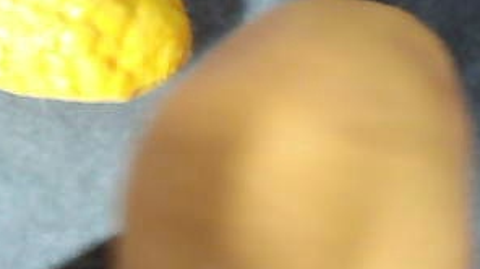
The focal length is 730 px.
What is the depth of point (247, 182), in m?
0.101
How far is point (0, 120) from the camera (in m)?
0.178
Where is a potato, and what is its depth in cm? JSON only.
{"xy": [299, 211], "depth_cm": 10.0}
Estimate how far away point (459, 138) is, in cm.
11.4
